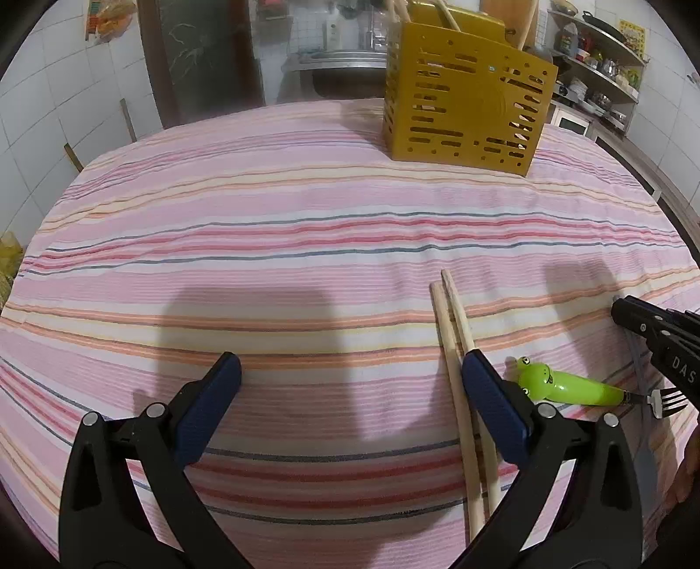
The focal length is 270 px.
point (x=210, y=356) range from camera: 11 centimeters.
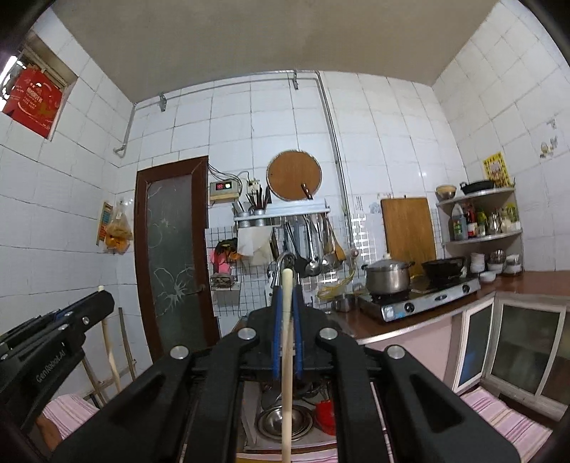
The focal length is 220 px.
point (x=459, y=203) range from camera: 130 centimeters.
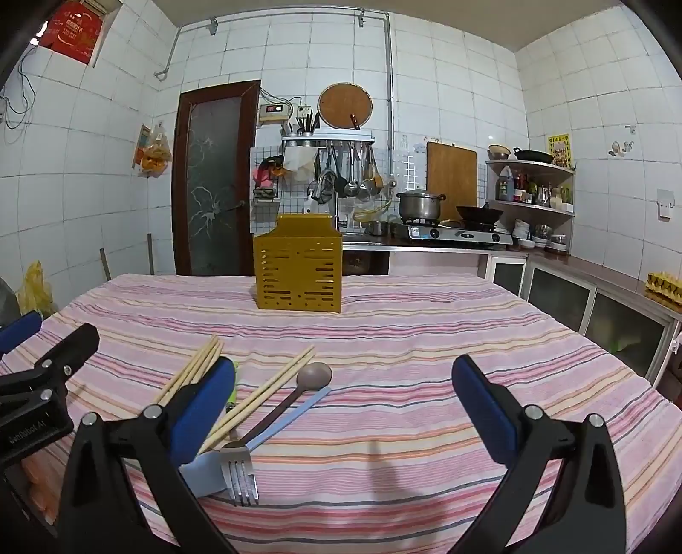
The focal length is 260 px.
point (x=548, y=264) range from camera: 115 centimeters.
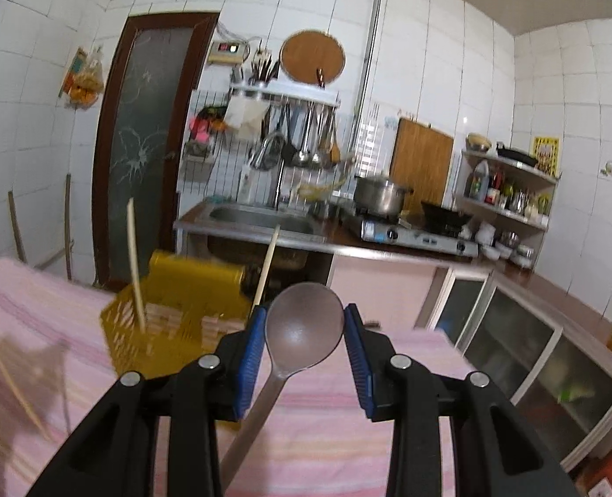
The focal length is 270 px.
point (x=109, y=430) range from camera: 5 centimeters.
